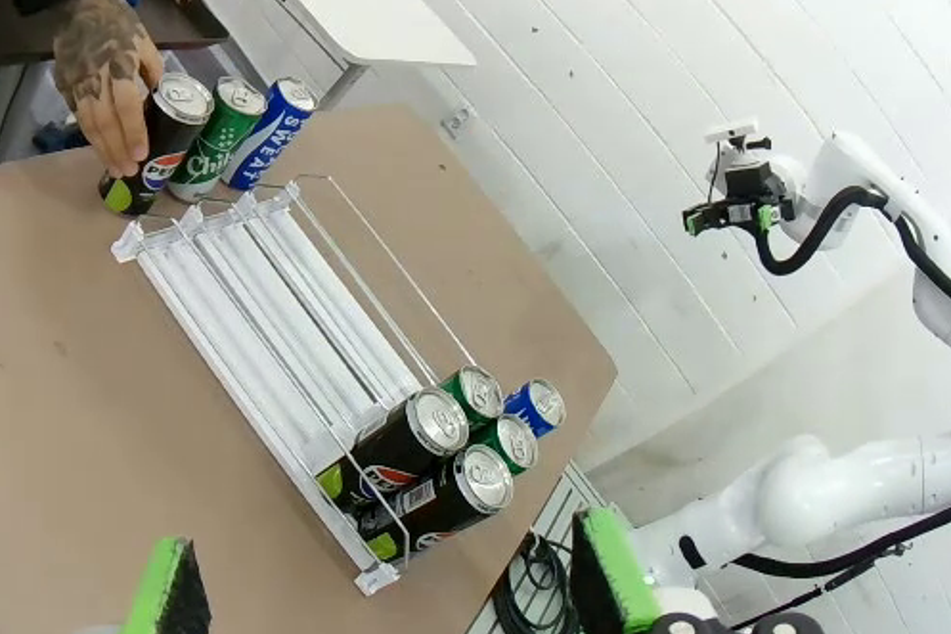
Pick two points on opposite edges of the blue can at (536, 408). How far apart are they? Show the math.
Real size ≈ 4.8 cm
Edges: (520, 387), (551, 428)
Apparent size = √((551 - 520)² + (428 - 387)²) = 51 px
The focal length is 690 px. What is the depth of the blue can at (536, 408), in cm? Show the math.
Distance from the camera = focal length × real size / apparent size = 690 × 4.8 / 51 = 64.9 cm
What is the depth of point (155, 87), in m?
0.534
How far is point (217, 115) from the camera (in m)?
0.598
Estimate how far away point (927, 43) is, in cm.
135.4
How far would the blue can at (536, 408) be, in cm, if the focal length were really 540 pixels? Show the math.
Distance from the camera = focal length × real size / apparent size = 540 × 4.8 / 51 = 50.8 cm
